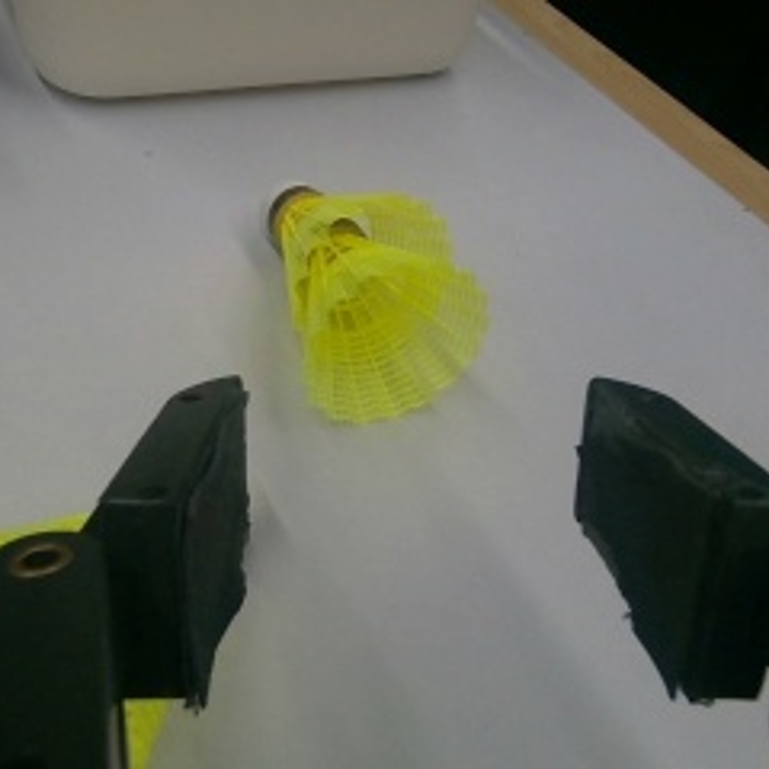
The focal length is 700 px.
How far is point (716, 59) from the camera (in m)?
1.313
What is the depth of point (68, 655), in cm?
5.5
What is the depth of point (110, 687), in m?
0.052
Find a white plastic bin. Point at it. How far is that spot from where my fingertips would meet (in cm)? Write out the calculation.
Where the fingertips would meet: pixel (409, 424), depth ~ 11.2 cm
White plastic bin: pixel (238, 40), depth ~ 32.9 cm
Ahead = object depth - fingertip depth = 32.9 - 11.2 = 21.7 cm
Right of the fingertips ~ -6.4 cm
Down from the fingertips ~ -17.0 cm
Distance = sqrt(ahead**2 + right**2 + down**2) = sqrt(21.7**2 + (-6.4)**2 + (-17.0)**2) = 28.3 cm
